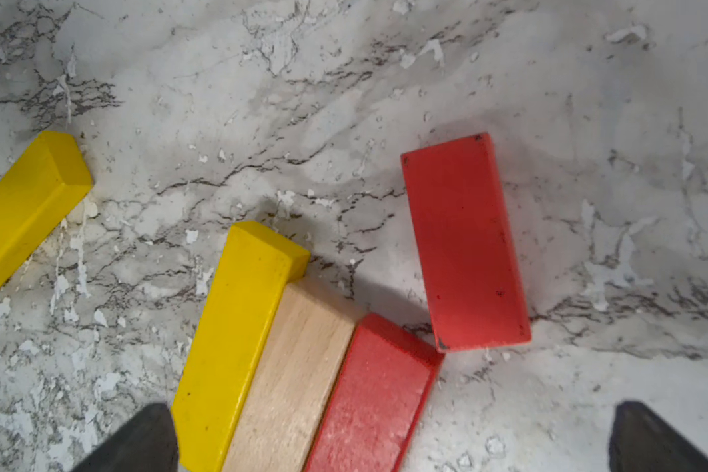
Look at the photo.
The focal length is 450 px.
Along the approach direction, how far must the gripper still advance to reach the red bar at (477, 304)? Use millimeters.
45 mm
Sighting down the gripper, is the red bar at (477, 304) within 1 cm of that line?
no
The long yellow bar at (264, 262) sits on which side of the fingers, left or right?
left
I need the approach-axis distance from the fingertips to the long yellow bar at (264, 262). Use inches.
2.9 in
